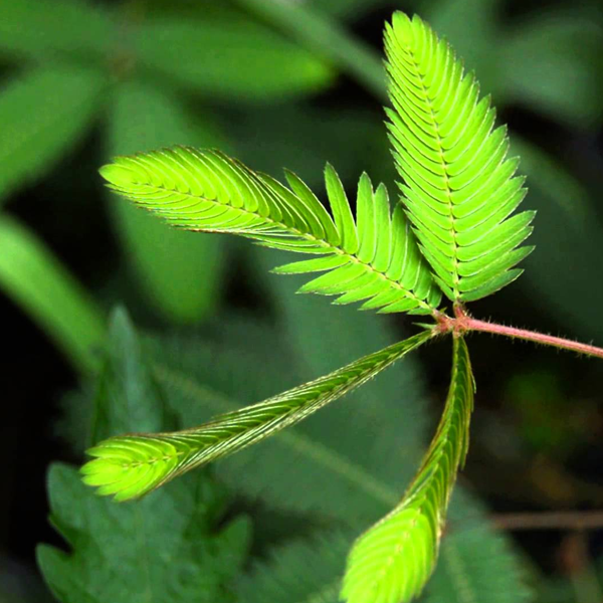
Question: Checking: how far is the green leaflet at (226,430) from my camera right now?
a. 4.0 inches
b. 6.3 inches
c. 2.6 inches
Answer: b

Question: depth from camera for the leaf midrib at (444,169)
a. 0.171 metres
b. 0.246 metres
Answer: a

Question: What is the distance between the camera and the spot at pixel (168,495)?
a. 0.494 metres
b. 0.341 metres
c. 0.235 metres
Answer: c

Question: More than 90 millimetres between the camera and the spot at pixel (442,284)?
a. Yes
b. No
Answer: a

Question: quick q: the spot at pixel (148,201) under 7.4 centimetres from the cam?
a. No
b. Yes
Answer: a

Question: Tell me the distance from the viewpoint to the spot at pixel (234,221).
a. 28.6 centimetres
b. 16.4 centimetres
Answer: b

